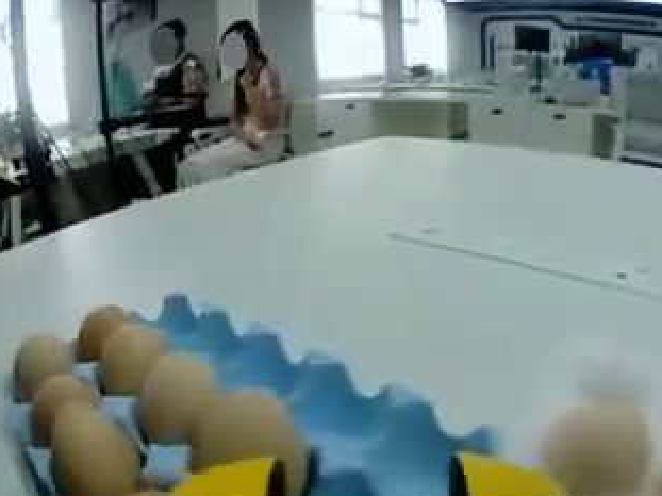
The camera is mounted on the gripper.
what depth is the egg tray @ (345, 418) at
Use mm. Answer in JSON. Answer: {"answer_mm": 195}
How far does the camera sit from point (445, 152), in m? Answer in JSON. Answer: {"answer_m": 0.898}
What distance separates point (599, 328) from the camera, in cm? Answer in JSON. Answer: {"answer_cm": 26.4}
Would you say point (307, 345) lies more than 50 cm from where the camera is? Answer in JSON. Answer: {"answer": false}
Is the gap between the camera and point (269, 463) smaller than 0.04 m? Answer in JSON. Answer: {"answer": false}
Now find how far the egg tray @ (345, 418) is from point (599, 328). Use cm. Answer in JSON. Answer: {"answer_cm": 19.2}
